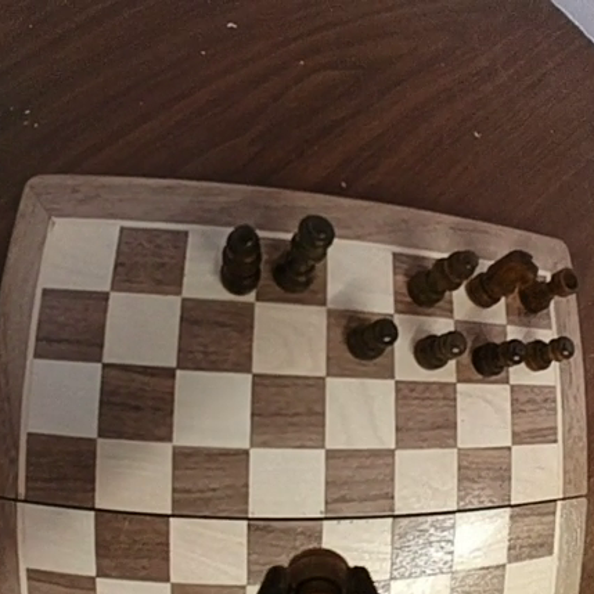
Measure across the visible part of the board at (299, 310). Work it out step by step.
Real size ≈ 14.2 cm
Endpoints: (278, 518), (311, 194)
Size in pixels = √((311 − 278)² + (518 − 194)²) = 326 px
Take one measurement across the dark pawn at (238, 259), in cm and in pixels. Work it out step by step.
Real size ≈ 1.4 cm
Endpoints: (222, 259), (261, 259)
Size in pixels = 261 − 222 = 39 px
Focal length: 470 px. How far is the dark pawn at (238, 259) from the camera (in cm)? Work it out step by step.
Distance from the camera = focal length × real size / size in pixels = 470 × 1.4 / 39 = 16.9 cm
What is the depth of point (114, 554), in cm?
16.0
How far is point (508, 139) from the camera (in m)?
0.276
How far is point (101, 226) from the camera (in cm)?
18.4
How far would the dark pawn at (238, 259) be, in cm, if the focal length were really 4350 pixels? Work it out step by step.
Distance from the camera = focal length × real size / size in pixels = 4350 × 1.4 / 39 = 156.2 cm
